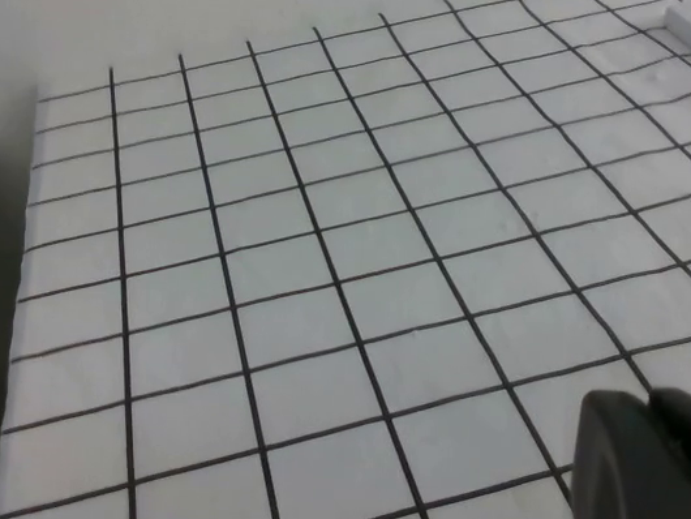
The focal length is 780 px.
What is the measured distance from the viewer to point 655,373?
0.314 metres

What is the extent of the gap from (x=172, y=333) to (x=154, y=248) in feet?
0.200

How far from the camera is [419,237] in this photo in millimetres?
383

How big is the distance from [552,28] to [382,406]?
32.2cm

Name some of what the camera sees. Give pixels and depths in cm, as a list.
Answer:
- bare gridded desk (309, 265): 37.6 cm

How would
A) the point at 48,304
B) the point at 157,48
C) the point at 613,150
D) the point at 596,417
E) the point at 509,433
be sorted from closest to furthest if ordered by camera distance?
1. the point at 596,417
2. the point at 509,433
3. the point at 48,304
4. the point at 613,150
5. the point at 157,48

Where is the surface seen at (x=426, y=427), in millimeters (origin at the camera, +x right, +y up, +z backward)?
(31, -65, -305)

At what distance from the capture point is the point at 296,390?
0.323 metres

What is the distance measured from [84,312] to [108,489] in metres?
0.098

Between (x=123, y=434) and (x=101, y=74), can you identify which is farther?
(x=101, y=74)

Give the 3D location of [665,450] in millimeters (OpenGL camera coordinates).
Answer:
(37, -22, -92)

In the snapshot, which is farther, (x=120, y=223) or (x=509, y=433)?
(x=120, y=223)

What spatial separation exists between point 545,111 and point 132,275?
24.7 centimetres

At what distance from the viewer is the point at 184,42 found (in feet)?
1.766

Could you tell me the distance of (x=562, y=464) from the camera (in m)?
0.289

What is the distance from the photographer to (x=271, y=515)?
0.283 meters

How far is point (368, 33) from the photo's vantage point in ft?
1.781

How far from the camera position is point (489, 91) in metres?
0.473
